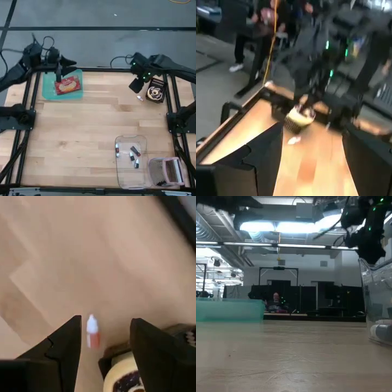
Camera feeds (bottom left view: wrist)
Q: In the wrist camera image, does the gripper need to move up or down to point straight at the small red-bodied bottle @ (91, 331)?
A: down
Q: What depth would a depth sensor at the camera report for the small red-bodied bottle @ (91, 331) in centimeters?
A: around 27.0 cm
Q: How far should you strafe to line up with the small red-bodied bottle @ (91, 331) in centimeters?
A: left 0.9 cm
